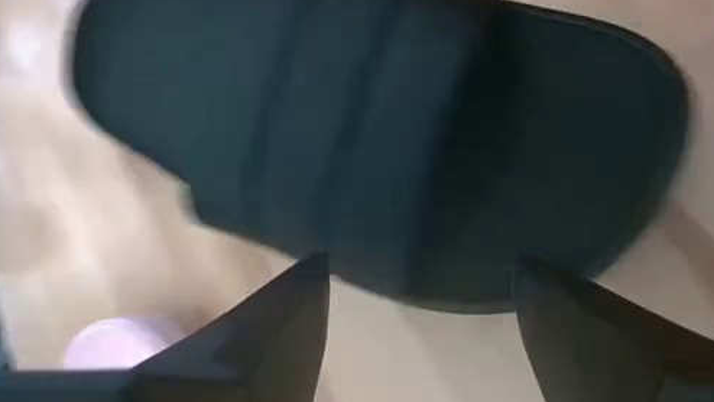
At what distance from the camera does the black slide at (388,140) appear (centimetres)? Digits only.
12.2

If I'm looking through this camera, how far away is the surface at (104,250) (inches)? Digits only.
10.0

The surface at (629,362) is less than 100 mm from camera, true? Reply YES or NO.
YES

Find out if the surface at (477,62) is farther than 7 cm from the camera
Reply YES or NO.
YES

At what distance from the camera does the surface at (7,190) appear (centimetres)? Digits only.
30.2

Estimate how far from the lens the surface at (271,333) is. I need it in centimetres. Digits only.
6.8

